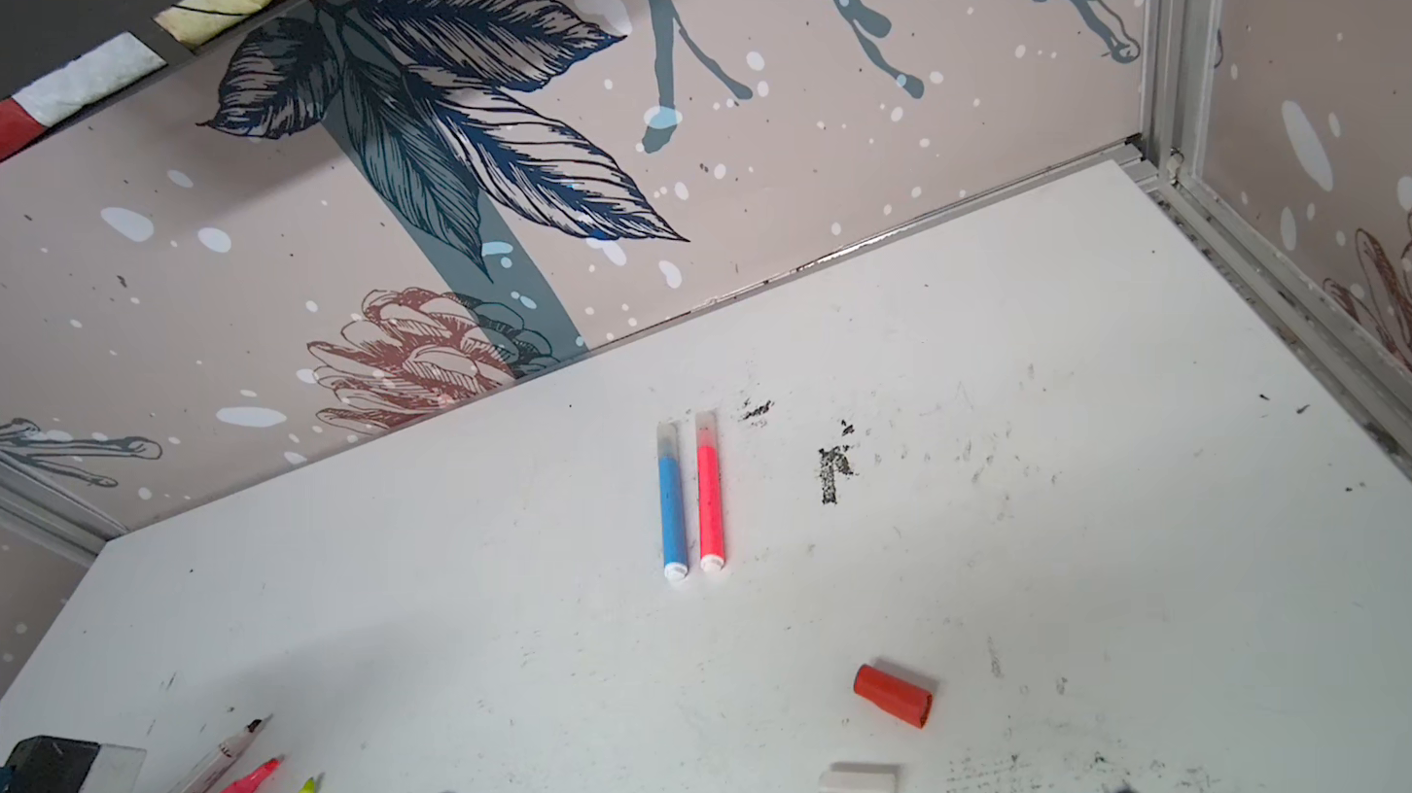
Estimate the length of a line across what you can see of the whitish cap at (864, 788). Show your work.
Real size ≈ 3.7 cm
Edges: (818, 788), (896, 788)
Size in pixels = 896 − 818 = 78 px
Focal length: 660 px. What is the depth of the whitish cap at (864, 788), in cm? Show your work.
Distance = focal length × real size / size in pixels = 660 × 3.7 / 78 = 31.3 cm
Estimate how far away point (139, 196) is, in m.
0.541
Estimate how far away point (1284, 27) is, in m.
0.417
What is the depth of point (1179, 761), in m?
0.289
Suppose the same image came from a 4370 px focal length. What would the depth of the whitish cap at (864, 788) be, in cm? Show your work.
Distance = focal length × real size / size in pixels = 4370 × 3.7 / 78 = 207.3 cm
